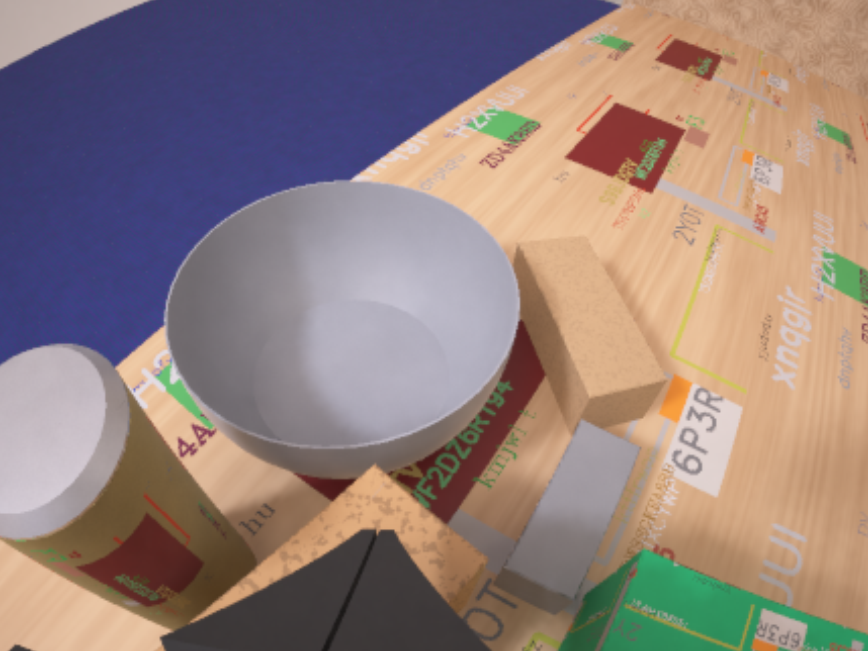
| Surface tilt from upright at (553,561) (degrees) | 90 |
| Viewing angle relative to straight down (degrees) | 40 |
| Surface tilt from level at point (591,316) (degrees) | 0 |
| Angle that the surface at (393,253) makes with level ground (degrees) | 64 |
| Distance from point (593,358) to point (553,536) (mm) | 86 |
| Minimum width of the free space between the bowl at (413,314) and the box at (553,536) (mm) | 39 |
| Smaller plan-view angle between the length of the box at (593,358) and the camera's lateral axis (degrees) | 78 |
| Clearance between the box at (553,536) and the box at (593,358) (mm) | 9 |
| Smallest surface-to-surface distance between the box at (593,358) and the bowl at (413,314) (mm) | 27 |
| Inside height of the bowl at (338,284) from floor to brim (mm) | 63 |
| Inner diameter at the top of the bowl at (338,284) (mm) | 148 |
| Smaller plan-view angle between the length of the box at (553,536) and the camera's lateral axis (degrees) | 59 |
